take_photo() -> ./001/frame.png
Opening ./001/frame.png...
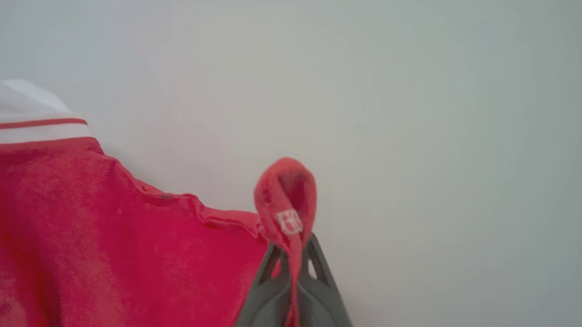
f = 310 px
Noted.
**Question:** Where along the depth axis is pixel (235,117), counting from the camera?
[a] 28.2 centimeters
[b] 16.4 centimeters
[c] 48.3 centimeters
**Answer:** [a] 28.2 centimeters

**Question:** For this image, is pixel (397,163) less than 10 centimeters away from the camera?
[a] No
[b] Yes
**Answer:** [a] No

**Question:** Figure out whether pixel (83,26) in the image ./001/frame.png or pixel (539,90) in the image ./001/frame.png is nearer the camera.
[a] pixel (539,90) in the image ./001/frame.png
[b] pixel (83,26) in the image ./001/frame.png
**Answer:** [a] pixel (539,90) in the image ./001/frame.png

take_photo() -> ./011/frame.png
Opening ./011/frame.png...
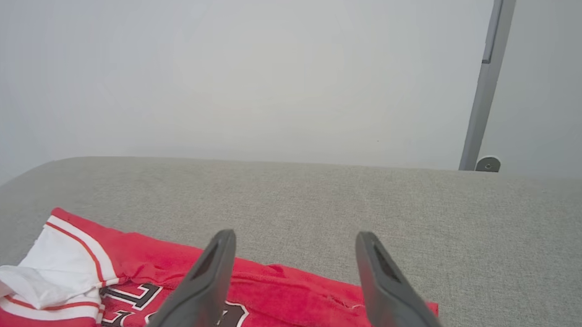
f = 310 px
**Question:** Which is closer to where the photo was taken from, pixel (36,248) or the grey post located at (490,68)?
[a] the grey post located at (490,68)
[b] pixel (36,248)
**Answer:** [b] pixel (36,248)

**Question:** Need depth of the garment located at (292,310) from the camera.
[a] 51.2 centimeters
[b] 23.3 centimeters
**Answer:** [b] 23.3 centimeters

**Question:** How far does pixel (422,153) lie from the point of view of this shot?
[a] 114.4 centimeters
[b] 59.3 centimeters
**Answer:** [b] 59.3 centimeters

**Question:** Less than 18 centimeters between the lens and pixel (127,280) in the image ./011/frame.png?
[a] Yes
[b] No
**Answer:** [b] No

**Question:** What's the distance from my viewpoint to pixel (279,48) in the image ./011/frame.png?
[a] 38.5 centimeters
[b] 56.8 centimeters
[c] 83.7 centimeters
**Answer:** [b] 56.8 centimeters

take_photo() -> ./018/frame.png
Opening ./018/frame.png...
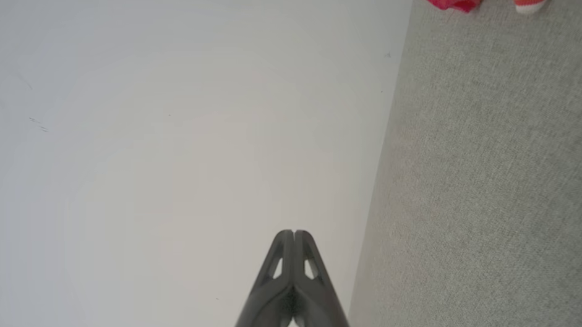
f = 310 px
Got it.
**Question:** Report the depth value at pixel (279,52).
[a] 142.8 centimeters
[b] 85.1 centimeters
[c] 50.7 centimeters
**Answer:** [c] 50.7 centimeters

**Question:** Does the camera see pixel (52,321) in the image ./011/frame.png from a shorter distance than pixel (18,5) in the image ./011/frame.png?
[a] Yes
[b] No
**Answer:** [a] Yes

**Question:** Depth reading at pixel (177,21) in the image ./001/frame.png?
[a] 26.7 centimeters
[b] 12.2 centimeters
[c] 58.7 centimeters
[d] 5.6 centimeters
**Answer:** [a] 26.7 centimeters

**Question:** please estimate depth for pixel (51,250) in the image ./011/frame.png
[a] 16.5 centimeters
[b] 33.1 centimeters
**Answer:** [b] 33.1 centimeters

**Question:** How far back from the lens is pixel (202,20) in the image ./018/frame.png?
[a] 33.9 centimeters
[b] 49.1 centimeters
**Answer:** [b] 49.1 centimeters

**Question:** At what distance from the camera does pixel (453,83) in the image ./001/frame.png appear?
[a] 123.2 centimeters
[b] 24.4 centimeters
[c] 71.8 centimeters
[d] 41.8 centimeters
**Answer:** [b] 24.4 centimeters

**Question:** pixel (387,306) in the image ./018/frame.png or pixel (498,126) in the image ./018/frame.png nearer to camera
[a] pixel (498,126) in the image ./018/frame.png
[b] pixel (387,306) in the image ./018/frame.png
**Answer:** [a] pixel (498,126) in the image ./018/frame.png

